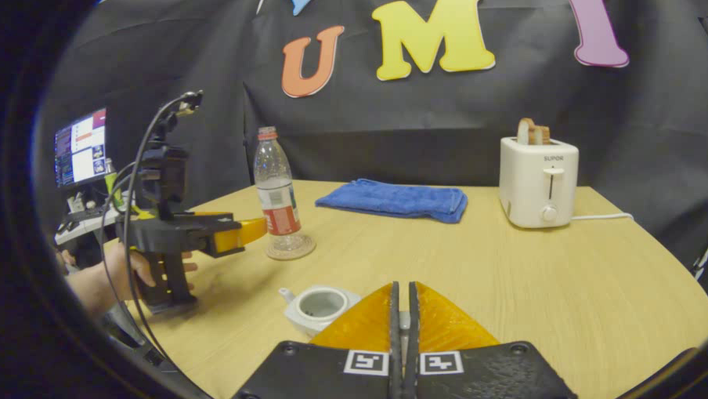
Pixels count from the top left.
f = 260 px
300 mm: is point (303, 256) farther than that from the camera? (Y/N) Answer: Y
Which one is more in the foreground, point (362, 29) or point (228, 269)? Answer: point (228, 269)
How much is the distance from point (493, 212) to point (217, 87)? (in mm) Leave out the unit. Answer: 1498
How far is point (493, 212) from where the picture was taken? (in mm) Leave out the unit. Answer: 497
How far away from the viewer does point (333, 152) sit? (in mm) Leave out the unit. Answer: 983
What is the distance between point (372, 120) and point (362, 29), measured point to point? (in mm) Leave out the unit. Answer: 418
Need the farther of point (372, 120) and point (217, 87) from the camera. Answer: point (217, 87)
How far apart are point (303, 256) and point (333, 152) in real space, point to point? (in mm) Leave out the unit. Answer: 647
